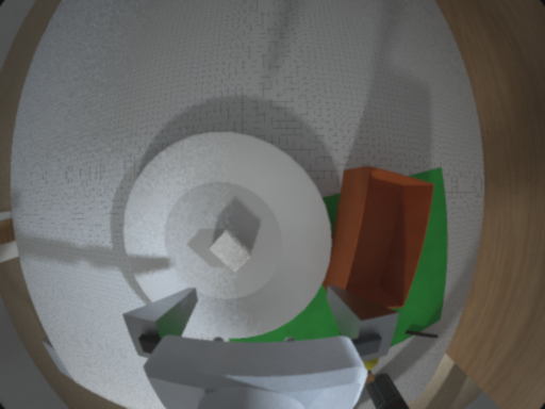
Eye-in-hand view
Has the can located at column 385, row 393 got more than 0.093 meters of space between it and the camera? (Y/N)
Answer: Y
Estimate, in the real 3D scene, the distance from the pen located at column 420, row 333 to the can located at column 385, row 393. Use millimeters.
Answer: 129 millimeters
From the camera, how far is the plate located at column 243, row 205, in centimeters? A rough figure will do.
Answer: 24 centimeters
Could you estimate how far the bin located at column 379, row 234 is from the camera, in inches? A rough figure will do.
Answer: 10 inches
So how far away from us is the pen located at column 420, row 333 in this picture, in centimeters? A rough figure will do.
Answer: 27 centimeters
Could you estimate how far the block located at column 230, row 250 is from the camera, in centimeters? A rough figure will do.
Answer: 23 centimeters
